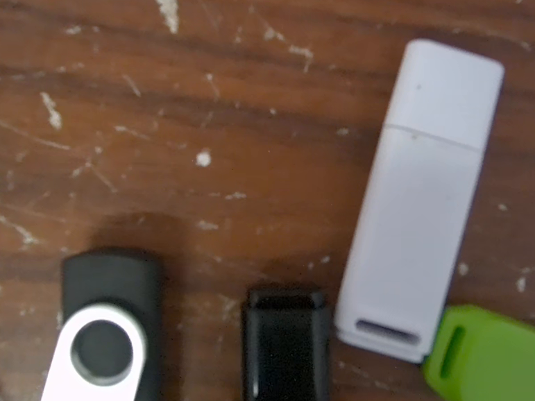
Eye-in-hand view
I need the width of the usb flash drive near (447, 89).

Close to 2.0 centimetres.

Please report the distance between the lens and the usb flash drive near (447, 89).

9.3 centimetres.

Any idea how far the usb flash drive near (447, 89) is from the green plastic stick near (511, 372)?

Best guess: 5.4 centimetres.

